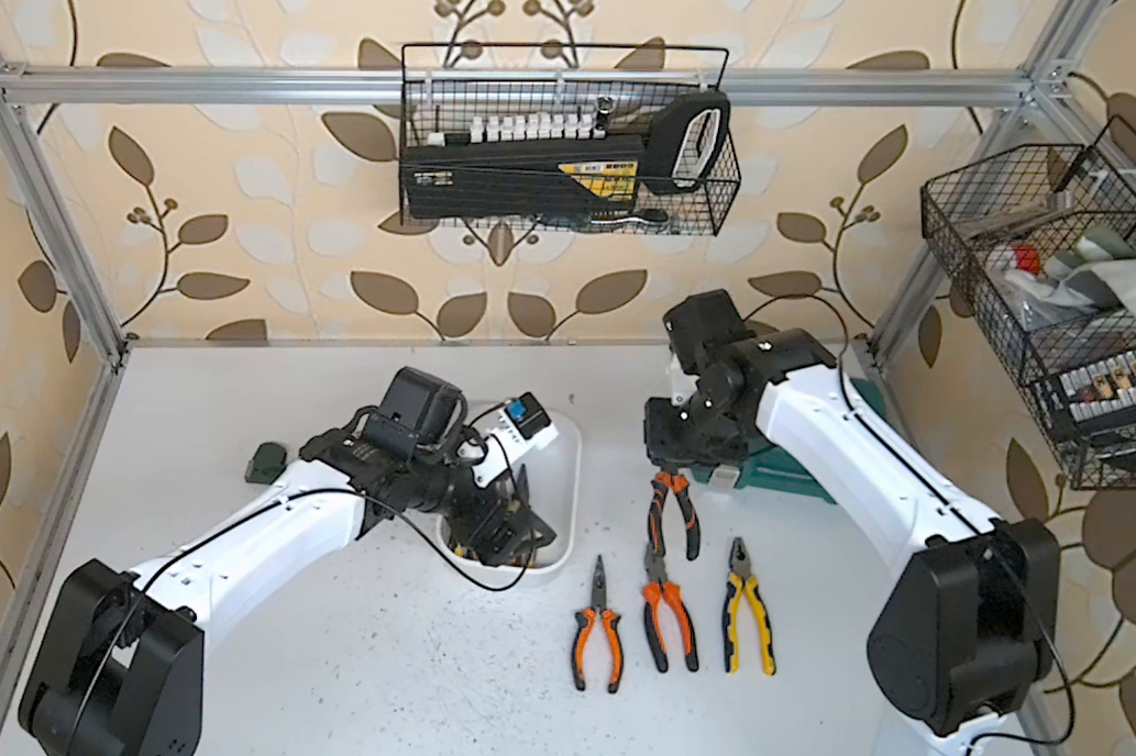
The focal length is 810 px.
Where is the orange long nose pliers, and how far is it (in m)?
(586, 616), 0.937 m
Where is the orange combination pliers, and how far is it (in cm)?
(658, 587), 96.2 cm
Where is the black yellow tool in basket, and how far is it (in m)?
(620, 159), 0.825 m
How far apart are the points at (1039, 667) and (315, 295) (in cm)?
95.5
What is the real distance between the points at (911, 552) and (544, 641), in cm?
48.7
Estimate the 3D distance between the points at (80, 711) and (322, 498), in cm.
20.5
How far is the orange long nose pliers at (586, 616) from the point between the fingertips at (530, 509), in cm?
18.3
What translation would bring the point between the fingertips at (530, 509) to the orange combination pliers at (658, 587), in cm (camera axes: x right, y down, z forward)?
16.4, 10.5, 12.2
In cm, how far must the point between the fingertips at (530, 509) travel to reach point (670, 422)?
16.7
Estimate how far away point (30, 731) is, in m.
0.491
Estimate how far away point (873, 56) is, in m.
0.923
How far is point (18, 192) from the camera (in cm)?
102.9
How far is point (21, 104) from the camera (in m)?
0.957
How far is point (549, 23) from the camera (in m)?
0.895
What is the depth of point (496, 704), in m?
0.886
